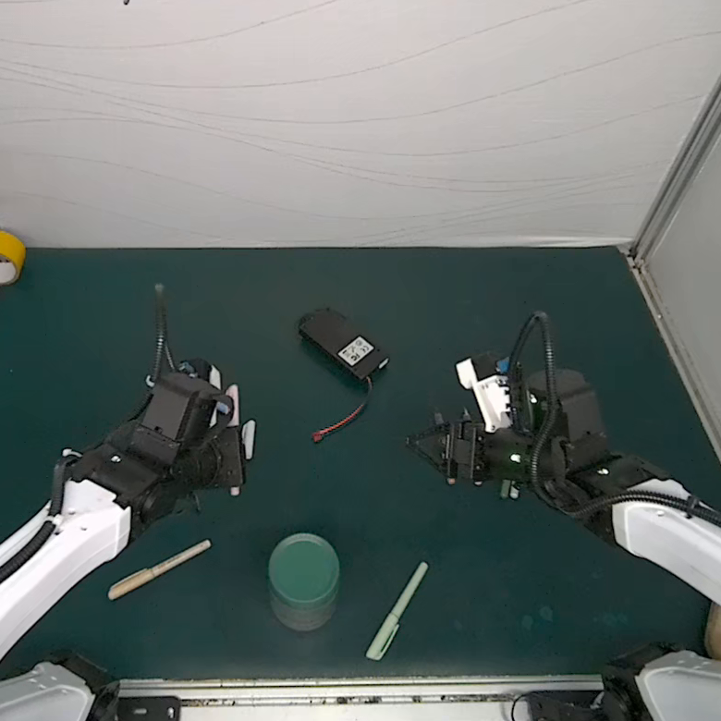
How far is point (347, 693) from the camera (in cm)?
78.8
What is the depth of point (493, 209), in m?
1.215
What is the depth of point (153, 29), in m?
0.937
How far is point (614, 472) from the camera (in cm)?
64.7
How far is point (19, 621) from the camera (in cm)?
47.8
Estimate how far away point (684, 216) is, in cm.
117.6
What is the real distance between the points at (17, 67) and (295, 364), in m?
0.615
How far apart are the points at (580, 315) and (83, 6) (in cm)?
91.5
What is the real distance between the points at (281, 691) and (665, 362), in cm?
78.0
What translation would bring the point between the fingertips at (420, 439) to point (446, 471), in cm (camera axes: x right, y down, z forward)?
1.4, 2.1, -8.4
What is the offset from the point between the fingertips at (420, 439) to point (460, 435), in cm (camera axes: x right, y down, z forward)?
3.1, -2.0, -8.2
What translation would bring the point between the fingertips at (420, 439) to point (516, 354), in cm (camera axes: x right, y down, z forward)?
9.0, -11.3, -9.5
